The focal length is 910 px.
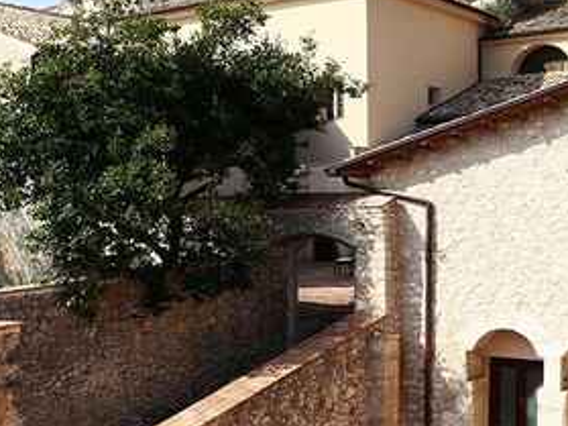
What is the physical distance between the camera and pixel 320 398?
14.2 m

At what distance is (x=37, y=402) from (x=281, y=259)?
5.82m

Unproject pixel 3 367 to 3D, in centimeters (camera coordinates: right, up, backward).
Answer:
(-293, -164, -934)

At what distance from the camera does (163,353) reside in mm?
15742

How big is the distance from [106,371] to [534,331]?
21.5 ft

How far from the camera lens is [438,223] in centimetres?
1525

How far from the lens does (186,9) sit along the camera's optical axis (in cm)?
2148

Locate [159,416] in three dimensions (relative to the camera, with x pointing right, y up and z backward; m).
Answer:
(-2.11, -3.45, -15.57)

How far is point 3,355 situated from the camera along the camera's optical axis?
937cm

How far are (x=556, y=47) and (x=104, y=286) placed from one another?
563 inches

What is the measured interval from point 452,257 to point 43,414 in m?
6.82

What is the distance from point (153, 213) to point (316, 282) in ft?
28.3

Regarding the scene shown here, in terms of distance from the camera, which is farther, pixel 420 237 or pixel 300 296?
pixel 300 296

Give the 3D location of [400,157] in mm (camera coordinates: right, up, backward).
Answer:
(1840, 910, -15435)

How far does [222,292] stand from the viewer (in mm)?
16272

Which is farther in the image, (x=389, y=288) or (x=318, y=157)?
(x=318, y=157)

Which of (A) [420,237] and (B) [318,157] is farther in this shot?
(B) [318,157]

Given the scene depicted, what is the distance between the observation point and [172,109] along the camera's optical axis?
14491mm

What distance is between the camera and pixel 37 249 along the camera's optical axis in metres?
14.0

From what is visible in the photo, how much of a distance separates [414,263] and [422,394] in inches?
81.5

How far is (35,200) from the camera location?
45.4 ft
